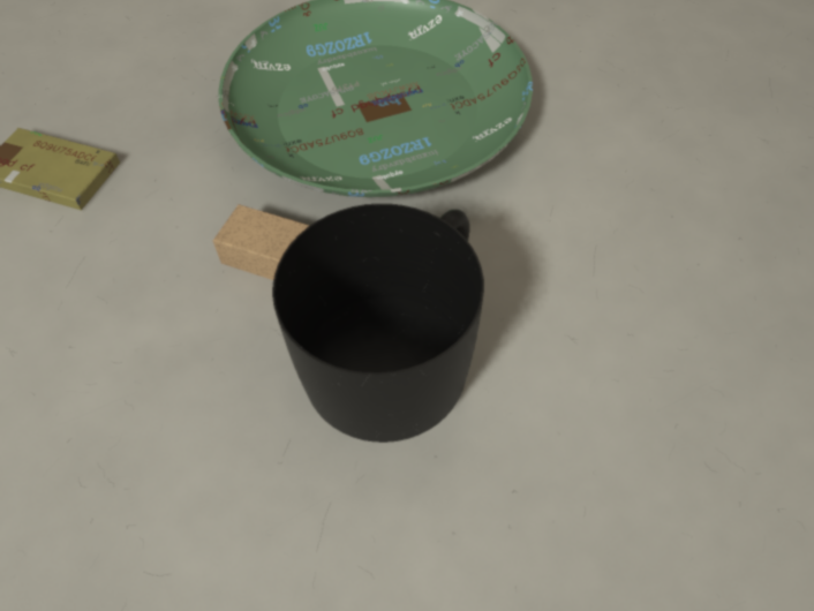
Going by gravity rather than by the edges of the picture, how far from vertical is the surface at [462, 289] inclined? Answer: ~2 deg
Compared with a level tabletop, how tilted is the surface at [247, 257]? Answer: ~89 deg
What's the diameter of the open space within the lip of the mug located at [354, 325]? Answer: ~94 millimeters
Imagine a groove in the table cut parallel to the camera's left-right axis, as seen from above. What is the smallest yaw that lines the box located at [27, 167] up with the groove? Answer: ~19 deg
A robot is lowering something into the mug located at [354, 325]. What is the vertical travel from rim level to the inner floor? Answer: ~75 millimeters
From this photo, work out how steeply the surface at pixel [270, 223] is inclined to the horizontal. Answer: ~0 deg
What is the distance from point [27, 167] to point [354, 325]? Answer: ~249 millimeters
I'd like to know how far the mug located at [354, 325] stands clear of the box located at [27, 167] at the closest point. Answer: ~181 millimeters
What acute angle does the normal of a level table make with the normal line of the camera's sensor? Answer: ~34 deg
